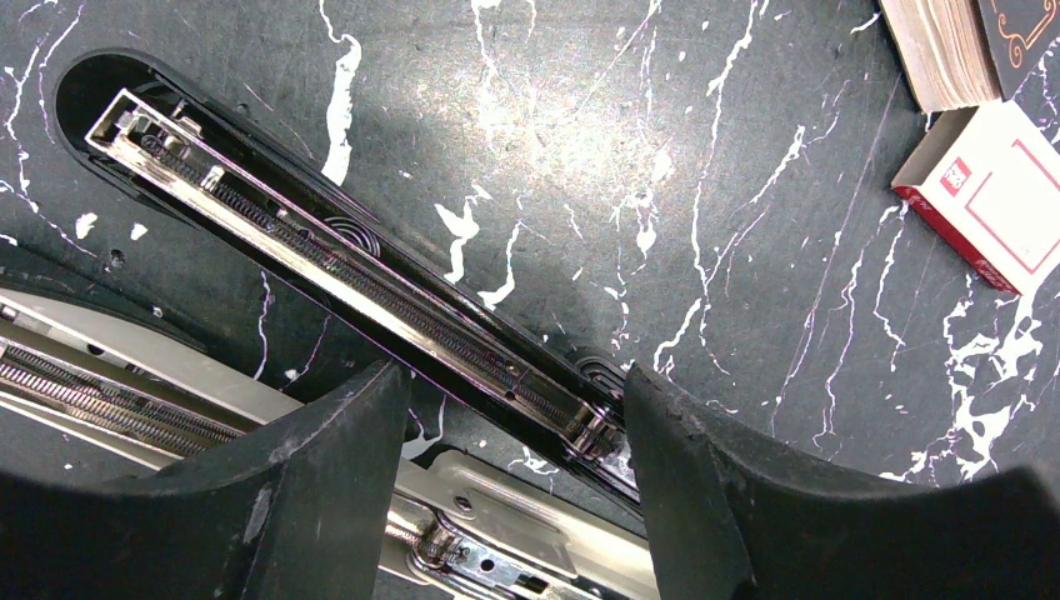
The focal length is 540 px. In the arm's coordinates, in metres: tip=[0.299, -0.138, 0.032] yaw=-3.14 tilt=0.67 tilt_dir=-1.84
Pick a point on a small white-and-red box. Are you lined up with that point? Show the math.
Small white-and-red box: pixel (976, 180)
Spot straight below the gripper: (508, 364)
Gap right in the image ≈ 0.152 m
Gap up in the image ≈ 0.051 m
Image right, in the arm's axes = (cos(yaw), sin(yaw)) = (cos(-3.14), sin(-3.14)) = (-1.000, -0.002)
Image up, in the arm's axes = (-sin(yaw), cos(yaw)) = (0.002, -1.000)
Move = gap right · image right + gap up · image up = 0.152 · (-1.000, -0.002) + 0.051 · (0.002, -1.000) = (-0.152, -0.051) m
Target = tip + move = (0.299, -0.138) + (-0.152, -0.051) = (0.147, -0.189) m
Length of the move = √((-0.152)² + (-0.051)²) = 0.160 m
Lined up (within 0.02 m)? 0.160 ≥ 0.02, so no
